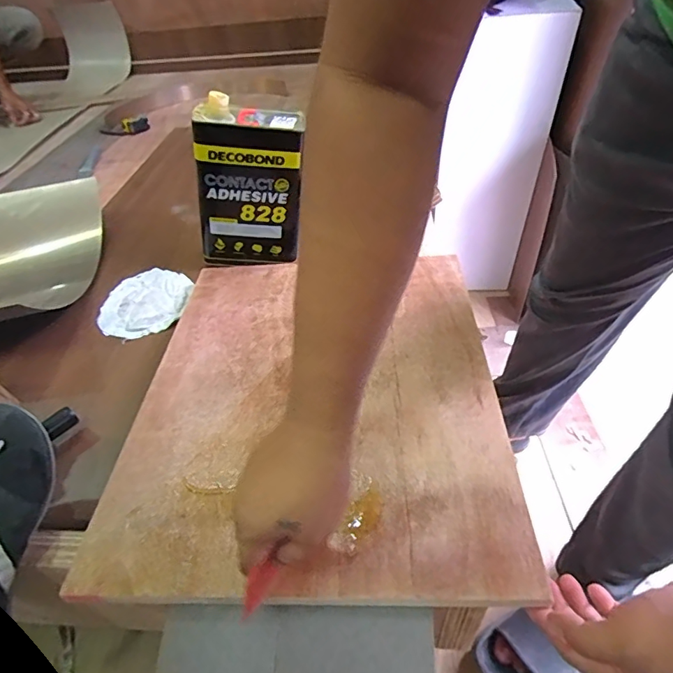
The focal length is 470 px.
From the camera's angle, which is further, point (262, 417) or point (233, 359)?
point (233, 359)

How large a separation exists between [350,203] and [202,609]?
36.2 centimetres

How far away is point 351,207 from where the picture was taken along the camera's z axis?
306 millimetres

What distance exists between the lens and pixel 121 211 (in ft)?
3.383

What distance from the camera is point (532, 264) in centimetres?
108.0

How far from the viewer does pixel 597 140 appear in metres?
0.500

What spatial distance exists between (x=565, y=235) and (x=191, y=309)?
1.729ft

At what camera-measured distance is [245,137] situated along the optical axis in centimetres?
69.4

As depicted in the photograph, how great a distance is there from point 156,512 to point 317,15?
1879 millimetres

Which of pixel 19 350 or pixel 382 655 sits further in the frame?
pixel 19 350

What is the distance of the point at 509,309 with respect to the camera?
123.2 centimetres

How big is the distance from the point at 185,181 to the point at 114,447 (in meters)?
0.717

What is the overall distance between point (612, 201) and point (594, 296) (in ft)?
0.490

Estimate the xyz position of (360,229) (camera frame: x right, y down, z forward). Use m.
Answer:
(0.016, -0.070, 0.309)

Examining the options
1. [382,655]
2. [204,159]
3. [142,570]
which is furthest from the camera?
[204,159]

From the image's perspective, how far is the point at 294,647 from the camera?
393mm

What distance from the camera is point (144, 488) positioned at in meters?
0.485

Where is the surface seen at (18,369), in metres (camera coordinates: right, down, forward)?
(-0.463, 0.048, 0.685)

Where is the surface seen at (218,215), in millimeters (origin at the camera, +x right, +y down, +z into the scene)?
(-193, -198, 767)

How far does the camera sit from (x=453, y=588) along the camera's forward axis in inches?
15.35

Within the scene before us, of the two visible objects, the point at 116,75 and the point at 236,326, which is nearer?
the point at 236,326

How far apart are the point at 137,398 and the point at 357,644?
410 mm

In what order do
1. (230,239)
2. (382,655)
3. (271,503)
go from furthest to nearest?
1. (230,239)
2. (382,655)
3. (271,503)
